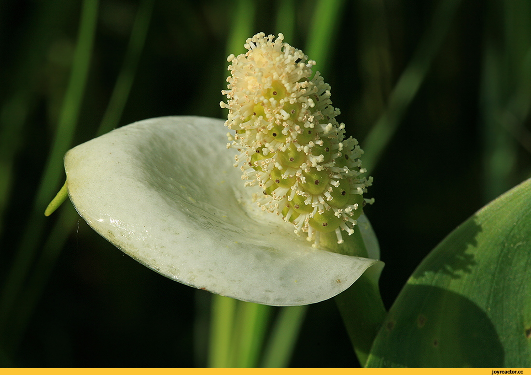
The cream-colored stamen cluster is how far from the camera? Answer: 68 mm.
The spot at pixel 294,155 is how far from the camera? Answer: 69 mm.
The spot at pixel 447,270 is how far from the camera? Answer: 71 mm.
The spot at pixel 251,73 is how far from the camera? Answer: 69 mm.
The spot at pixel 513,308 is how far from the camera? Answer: 69 mm.
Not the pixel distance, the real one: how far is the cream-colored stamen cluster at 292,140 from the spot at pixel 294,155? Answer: 2 mm.
